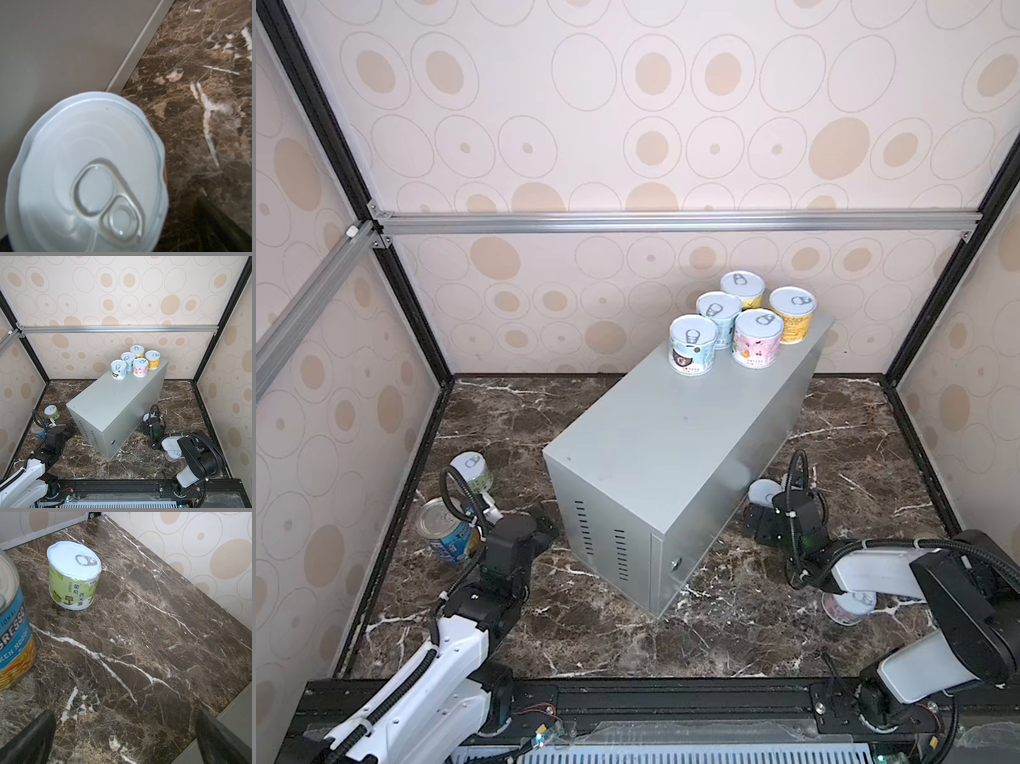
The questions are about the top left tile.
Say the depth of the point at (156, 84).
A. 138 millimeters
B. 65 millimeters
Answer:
A
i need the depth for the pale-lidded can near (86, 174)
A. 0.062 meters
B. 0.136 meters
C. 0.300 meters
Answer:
A
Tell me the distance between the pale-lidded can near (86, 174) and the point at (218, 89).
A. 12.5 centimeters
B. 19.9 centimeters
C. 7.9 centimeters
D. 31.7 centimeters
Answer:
A
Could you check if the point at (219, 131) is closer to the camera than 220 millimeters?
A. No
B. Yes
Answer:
B
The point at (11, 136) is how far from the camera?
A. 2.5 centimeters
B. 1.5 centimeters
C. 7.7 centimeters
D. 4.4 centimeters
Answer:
C
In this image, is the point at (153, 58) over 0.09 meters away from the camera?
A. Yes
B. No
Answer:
A
